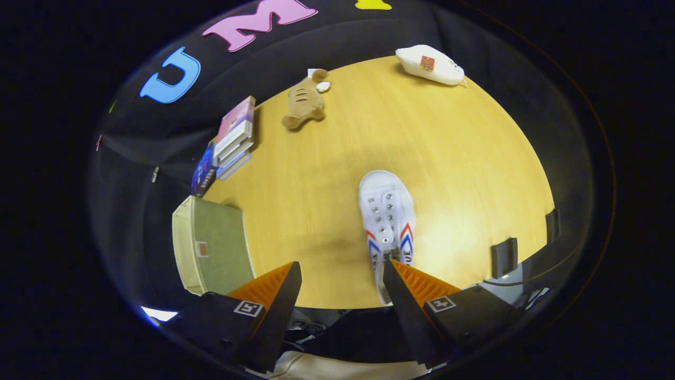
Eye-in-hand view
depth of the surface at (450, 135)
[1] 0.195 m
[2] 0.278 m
2

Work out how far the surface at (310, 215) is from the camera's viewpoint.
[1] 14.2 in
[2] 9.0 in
1

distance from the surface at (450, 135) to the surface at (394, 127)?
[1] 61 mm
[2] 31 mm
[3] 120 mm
3

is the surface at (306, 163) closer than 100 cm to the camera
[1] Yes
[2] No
1

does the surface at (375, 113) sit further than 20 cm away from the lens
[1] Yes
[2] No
1

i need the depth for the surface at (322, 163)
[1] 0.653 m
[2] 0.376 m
2

